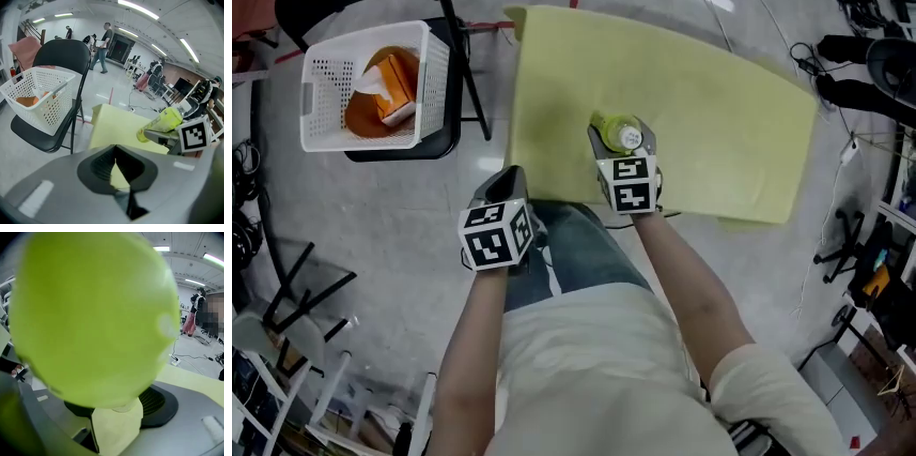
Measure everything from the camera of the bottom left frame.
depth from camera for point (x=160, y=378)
22.8 centimetres.
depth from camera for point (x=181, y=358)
71.5 centimetres.
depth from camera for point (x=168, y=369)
24.7 centimetres.
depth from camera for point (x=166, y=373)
23.6 centimetres.
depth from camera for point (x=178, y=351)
85.3 centimetres.
